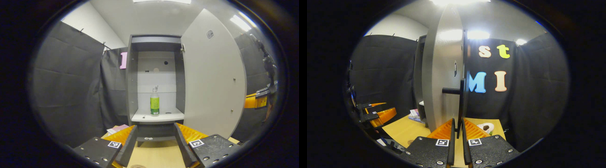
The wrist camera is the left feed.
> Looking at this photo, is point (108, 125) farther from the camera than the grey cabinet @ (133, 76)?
yes
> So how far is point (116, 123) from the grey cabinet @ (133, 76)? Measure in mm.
It comes to 1054 millimetres.
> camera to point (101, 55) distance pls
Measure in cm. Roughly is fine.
117 centimetres or so.
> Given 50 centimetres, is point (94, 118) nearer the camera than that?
no
